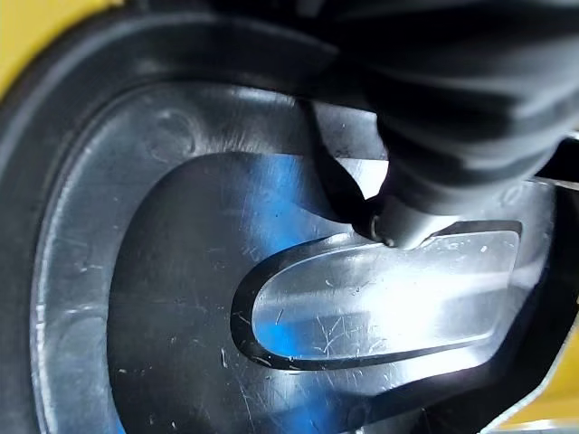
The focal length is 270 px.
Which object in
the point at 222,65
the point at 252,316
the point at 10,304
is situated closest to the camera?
the point at 10,304

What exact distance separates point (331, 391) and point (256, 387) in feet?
0.171

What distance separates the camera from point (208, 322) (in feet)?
0.355

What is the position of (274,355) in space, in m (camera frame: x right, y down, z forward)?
(-0.011, 0.061, 0.127)

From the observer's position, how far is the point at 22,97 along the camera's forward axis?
0.050 meters

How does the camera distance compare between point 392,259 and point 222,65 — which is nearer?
point 222,65

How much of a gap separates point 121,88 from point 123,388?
0.103m

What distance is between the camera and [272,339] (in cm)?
12.3

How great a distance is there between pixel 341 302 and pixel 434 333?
71 millimetres

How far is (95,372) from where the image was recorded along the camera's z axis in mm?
91

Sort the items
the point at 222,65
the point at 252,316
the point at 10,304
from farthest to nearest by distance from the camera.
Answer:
the point at 252,316
the point at 222,65
the point at 10,304

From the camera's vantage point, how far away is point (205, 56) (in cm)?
7.7

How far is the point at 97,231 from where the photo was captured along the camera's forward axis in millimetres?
81

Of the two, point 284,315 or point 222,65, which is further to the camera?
point 284,315

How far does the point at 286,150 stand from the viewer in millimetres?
105

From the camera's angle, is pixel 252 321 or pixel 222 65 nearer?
pixel 222 65

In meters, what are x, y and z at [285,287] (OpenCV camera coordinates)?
(-0.005, 0.027, 0.118)

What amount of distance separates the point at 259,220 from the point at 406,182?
0.185ft

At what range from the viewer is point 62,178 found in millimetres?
70

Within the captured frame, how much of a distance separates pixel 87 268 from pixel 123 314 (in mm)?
22

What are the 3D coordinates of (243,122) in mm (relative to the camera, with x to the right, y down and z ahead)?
(-19, -36, 96)

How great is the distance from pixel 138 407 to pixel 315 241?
98mm

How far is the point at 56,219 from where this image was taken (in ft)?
0.227
